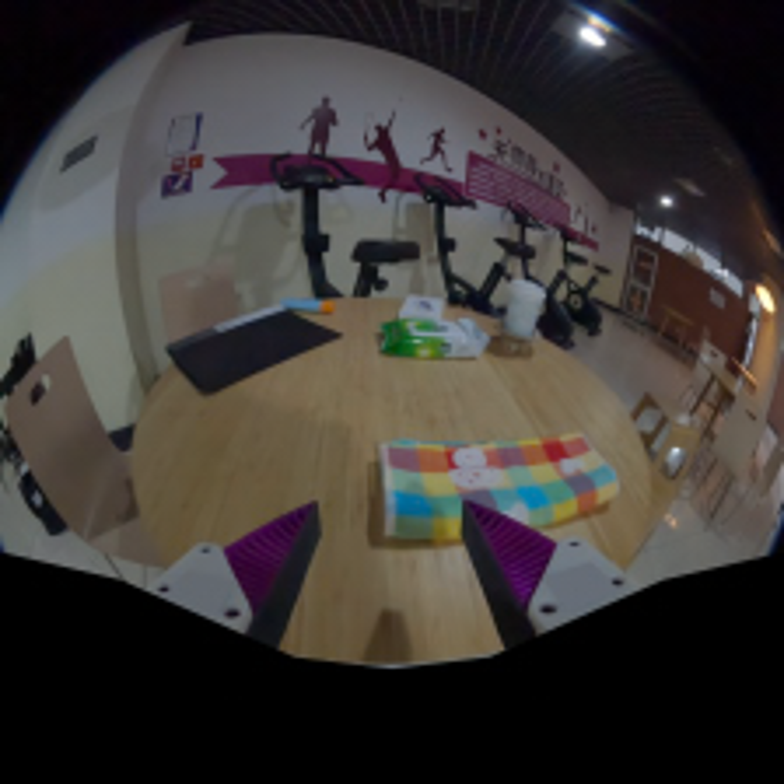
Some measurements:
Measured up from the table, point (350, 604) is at 0.0 cm.
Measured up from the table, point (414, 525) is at 1.9 cm.
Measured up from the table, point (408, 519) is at 2.4 cm.
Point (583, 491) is 2.3 cm above the table.
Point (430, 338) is 3.2 cm above the table.
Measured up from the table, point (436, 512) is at 2.3 cm.
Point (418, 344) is 2.2 cm above the table.
